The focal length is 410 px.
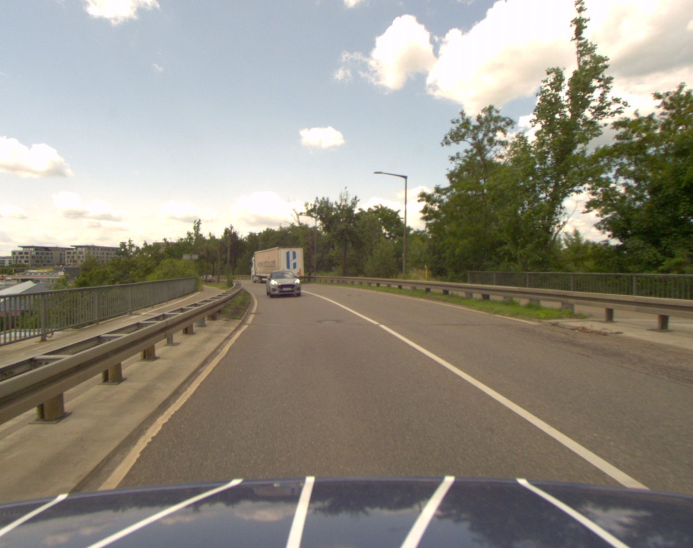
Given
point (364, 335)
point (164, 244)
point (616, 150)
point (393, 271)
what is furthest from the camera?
point (164, 244)

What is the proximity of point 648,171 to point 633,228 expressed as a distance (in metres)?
4.88

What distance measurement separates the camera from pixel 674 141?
18.0m

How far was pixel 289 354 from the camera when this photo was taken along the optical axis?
793 centimetres

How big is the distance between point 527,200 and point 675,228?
4.88 meters

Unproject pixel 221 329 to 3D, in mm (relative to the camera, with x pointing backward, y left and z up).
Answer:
(-10867, 3416, -1487)

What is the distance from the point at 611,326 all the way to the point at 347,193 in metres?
29.5

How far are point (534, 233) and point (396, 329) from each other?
9313mm

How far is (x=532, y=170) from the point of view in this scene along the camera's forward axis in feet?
54.1

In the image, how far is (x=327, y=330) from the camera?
35.9ft

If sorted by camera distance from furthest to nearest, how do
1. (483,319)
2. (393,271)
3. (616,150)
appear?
(393,271), (616,150), (483,319)

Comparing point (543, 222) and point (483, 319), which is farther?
point (543, 222)

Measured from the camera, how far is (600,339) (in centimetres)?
864

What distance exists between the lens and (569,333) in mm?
9517

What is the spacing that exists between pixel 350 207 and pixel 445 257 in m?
12.2

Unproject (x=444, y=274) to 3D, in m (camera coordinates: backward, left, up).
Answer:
(-27.85, -6.27, -0.05)

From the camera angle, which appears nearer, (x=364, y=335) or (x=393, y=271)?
(x=364, y=335)

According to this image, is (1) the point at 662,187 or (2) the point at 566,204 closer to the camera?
(1) the point at 662,187

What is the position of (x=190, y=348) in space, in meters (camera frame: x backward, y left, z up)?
(-8.10, 3.19, -1.51)

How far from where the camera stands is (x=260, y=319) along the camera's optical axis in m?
13.8

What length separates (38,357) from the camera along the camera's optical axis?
6995mm

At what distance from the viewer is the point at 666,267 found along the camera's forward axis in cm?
1510

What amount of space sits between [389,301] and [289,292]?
21.8ft
